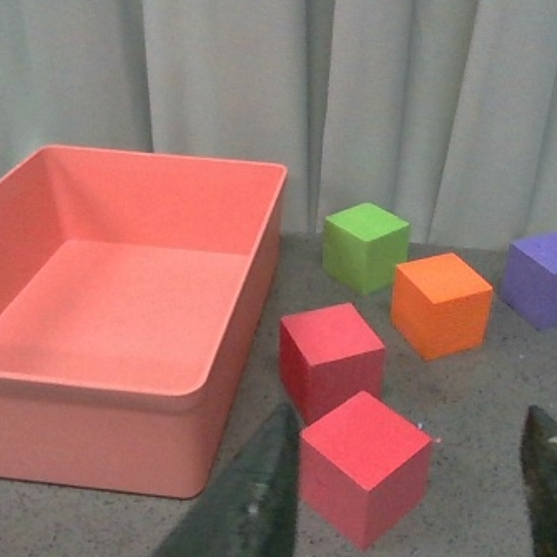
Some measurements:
Given the gripper's current pointing direction, how far ahead of the fingertips is the block located at (364,454)? I need it in cm. Number only.
21.8
